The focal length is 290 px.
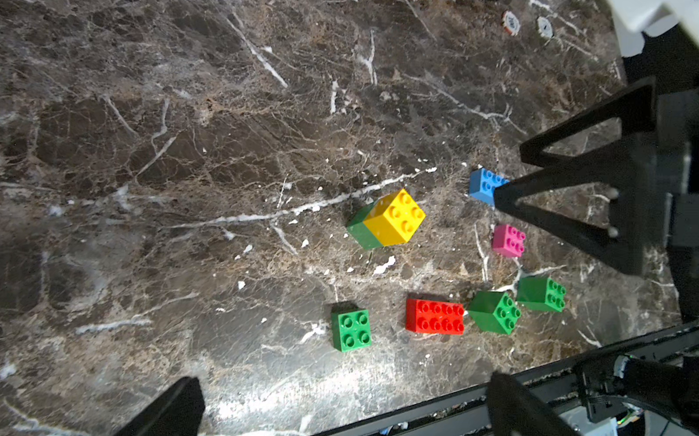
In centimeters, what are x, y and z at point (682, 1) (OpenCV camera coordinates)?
(12.7, -7.8, 11.8)

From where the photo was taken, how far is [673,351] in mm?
531

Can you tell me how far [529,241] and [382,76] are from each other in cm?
29.7

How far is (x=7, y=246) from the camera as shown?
19.9cm

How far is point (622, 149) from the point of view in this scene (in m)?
0.136

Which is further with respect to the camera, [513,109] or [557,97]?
[557,97]

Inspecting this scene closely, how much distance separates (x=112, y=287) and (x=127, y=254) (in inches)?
0.97

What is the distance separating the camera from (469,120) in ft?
1.373

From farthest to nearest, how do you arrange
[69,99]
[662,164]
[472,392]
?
[472,392], [69,99], [662,164]

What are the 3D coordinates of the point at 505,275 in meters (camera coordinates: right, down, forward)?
(0.207, 0.072, 0.399)

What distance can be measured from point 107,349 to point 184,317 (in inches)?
2.11

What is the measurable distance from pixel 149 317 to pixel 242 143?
161mm

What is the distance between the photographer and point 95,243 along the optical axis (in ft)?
0.723

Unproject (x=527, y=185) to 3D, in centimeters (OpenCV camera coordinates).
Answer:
(10.4, -1.8, 17.7)

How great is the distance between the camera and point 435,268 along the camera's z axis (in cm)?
35.2

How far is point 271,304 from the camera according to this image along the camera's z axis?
0.877ft

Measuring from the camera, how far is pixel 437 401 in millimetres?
324

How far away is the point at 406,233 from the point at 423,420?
206 millimetres

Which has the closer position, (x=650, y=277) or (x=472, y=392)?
(x=472, y=392)

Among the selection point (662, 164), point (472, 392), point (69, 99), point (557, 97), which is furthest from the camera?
point (557, 97)

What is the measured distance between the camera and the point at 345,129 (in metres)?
0.331

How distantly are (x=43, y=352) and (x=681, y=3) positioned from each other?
15.29 inches
